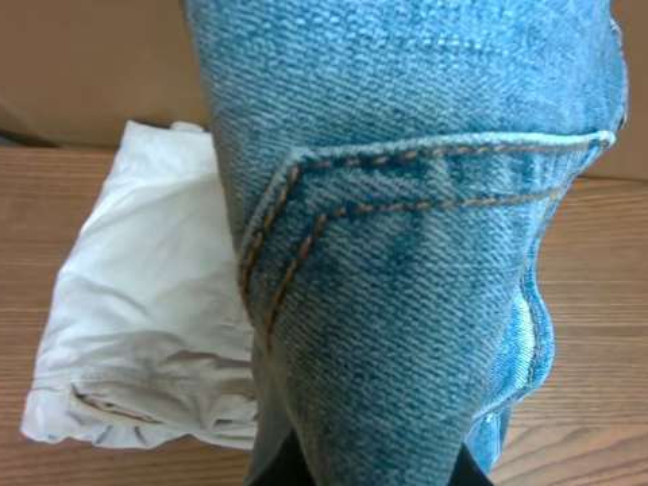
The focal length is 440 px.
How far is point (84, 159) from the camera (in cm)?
43.0
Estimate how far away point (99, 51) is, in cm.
31.8
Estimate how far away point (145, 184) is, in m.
0.395
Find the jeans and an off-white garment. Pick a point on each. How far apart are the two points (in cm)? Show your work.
Jeans: pixel (416, 115), depth ~ 6.5 cm
Off-white garment: pixel (143, 375), depth ~ 32.5 cm
Gap across the image ~ 21.3 cm
Depth gap = 32.5 - 6.5 = 26.0 cm
Straight-line distance = sqrt(gap across the image**2 + depth gap**2) = sqrt(21.3**2 + 26.0**2) = 33.6 cm
